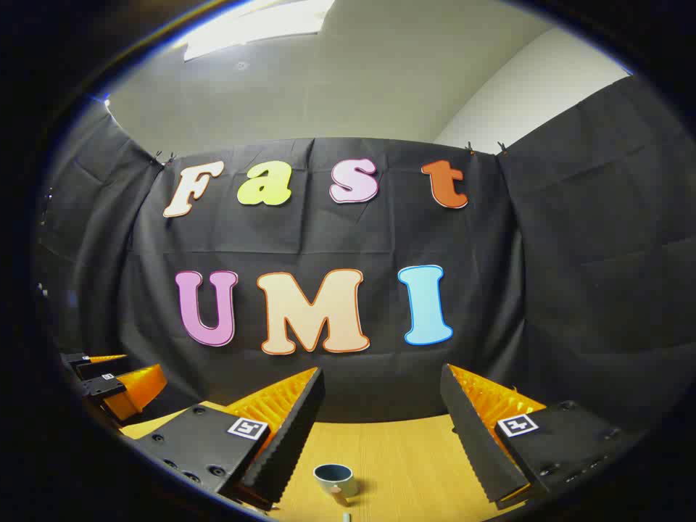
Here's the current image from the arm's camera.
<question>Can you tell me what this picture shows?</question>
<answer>A gripper with black and orange fingers is held over a wooden table with a small cup on it, in front of a black cloth backdrop with colourful letters spelling "Fast UMI".</answer>
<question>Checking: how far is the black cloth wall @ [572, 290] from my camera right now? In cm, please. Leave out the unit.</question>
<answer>49.5</answer>
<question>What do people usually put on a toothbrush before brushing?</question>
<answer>Toothpaste</answer>
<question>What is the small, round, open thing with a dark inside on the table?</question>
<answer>A cup</answer>
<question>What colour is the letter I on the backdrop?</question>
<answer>Light blue</answer>
